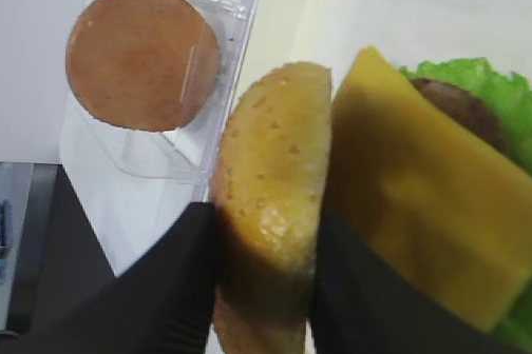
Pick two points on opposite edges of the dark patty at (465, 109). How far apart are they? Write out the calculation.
Actual size ≈ 3.1 cm
Opposite edges: (421, 78), (502, 135)
Size in pixels = √((502 - 421)² + (135 - 78)²) = 99 px
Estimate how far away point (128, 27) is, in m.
0.317
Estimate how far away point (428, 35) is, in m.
0.210
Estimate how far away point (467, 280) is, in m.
0.126
